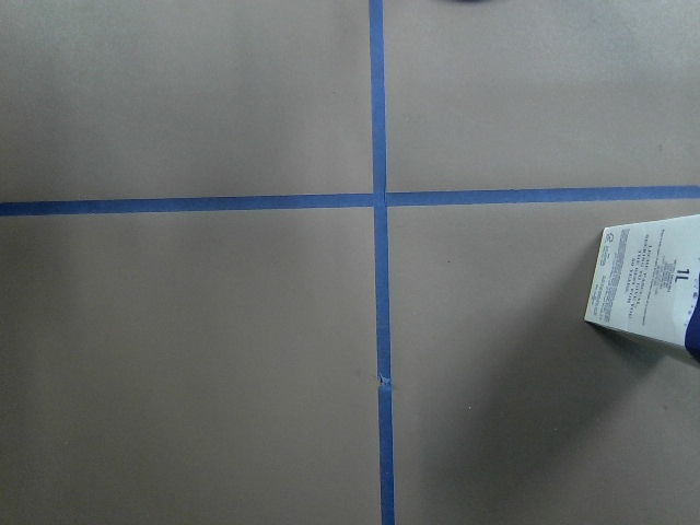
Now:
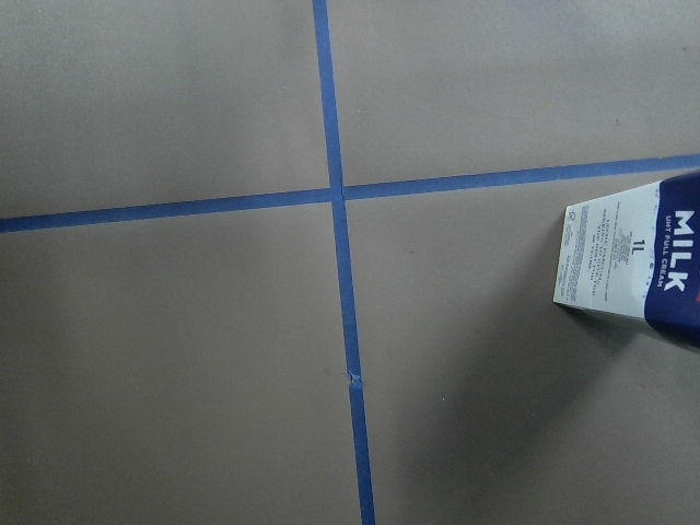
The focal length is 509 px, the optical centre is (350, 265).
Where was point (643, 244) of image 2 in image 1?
[688, 274]
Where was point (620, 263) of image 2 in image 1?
[662, 289]
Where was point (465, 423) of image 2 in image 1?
[489, 433]
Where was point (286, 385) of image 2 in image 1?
[316, 383]
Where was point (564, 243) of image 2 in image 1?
[600, 263]
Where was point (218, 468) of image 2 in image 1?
[244, 459]
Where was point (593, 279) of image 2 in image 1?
[630, 302]
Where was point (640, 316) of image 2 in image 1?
[680, 344]
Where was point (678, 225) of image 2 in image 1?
out of view
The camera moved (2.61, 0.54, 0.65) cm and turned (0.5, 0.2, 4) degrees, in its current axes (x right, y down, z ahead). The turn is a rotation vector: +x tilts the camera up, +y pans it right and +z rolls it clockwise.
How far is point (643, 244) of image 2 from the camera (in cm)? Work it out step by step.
In image 1: (688, 274)
Lens distortion: small
With the camera's turn undone = (688, 274) rotated by (-0.5, -0.2, -4) degrees = (685, 255)
Disparity in x = 685 - 643 = 42 px
Pixels from centre = 685 - 350 = 335 px
Depth = (focal length * move right - pixels from centre * move ahead) / disparity = (509 * 2.61 - 335 * 0.65) / 42 = (1328.49 - 217.75) / 42 = 1110.74 / 42 = 26.4 cm
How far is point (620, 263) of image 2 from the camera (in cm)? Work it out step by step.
In image 1: (662, 289)
Lens distortion: small
With the camera's turn undone = (662, 289) rotated by (-0.5, -0.2, -4) degrees = (661, 272)
Disparity in x = 661 - 620 = 41 px
Pixels from centre = 661 - 350 = 311 px
Depth = (focal length * move right - pixels from centre * move ahead) / disparity = (509 * 2.61 - 311 * 0.65) / 41 = (1328.49 - 202.15) / 41 = 1126.34 / 41 = 27.5 cm
